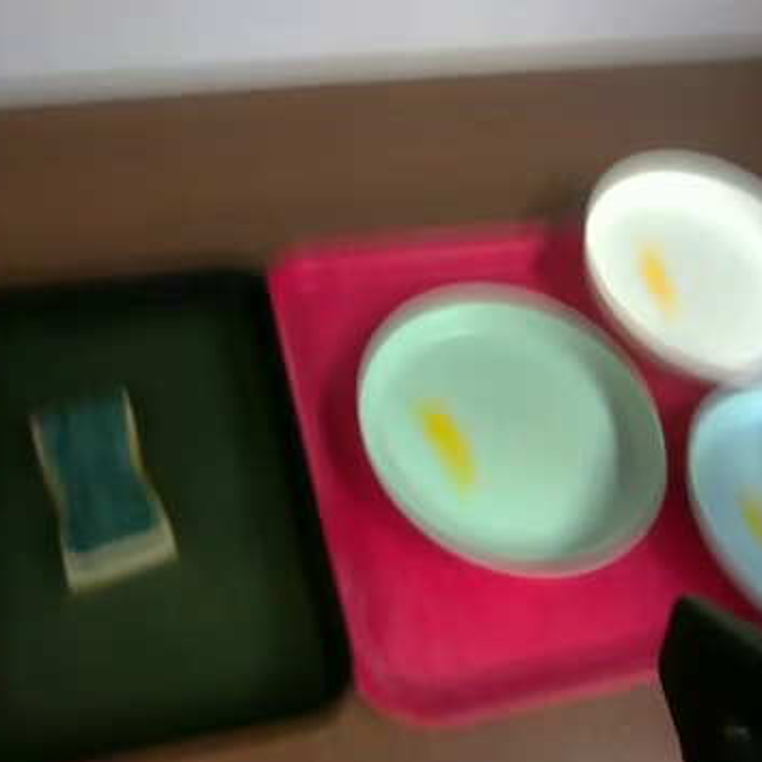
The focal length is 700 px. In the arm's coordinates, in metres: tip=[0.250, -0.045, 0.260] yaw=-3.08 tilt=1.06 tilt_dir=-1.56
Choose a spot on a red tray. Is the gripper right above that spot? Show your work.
Red tray: at (484, 644)
Where the gripper would land: below the picture
Offset right in the picture ≈ 0.114 m
Offset up in the picture ≈ 0.073 m
Picture right, in the arm's axes = (cos(yaw), sin(yaw)) = (cos(-3.08), sin(-3.08)) = (-0.998, -0.062)
Picture up, in the arm's axes = (-sin(yaw), cos(yaw)) = (0.062, -0.998)
Move = offset right × picture right + offset up × picture up = 0.114 × (-0.998, -0.062) + 0.073 × (0.062, -0.998) = (-0.109, -0.080) m
New position = tip + move = (0.250, -0.045) + (-0.109, -0.080) = (0.141, -0.125) m
Distance to move = √((-0.109)² + (-0.080)²) = 0.135 m
Lined up (within 0.02 m)? 0.135 ≥ 0.02, so no
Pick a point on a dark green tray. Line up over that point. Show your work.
Dark green tray: at (201, 648)
Where the gripper would land: below the picture
Offset right in the picture ≈ -0.032 m
Offset up in the picture ≈ 0.065 m
Picture right, in the arm's axes = (cos(yaw), sin(yaw)) = (cos(-3.08), sin(-3.08)) = (-0.998, -0.062)
Picture up, in the arm's axes = (-sin(yaw), cos(yaw)) = (0.062, -0.998)
Move = offset right × picture right + offset up × picture up = -0.032 × (-0.998, -0.062) + 0.065 × (0.062, -0.998) = (0.036, -0.063) m
New position = tip + move = (0.250, -0.045) + (0.036, -0.063) = (0.286, -0.108) m
Distance to move = √(0.036² + (-0.063)²) = 0.073 m
Lined up already (within 0.02 m)? 0.073 ≥ 0.02, so no
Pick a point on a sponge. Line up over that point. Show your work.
Sponge: at (115, 527)
Where the gripper would land: below the picture
Offset right in the picture ≈ -0.079 m
Offset up in the picture ≈ 0.114 m
Picture right, in the arm's axes = (cos(yaw), sin(yaw)) = (cos(-3.08), sin(-3.08)) = (-0.998, -0.062)
Picture up, in the arm's axes = (-sin(yaw), cos(yaw)) = (0.062, -0.998)
Move = offset right × picture right + offset up × picture up = -0.079 × (-0.998, -0.062) + 0.114 × (0.062, -0.998) = (0.086, -0.109) m
New position = tip + move = (0.250, -0.045) + (0.086, -0.109) = (0.336, -0.154) m
Distance to move = √(0.086² + (-0.109)²) = 0.139 m
Lined up already (within 0.02 m)? 0.139 ≥ 0.02, so no
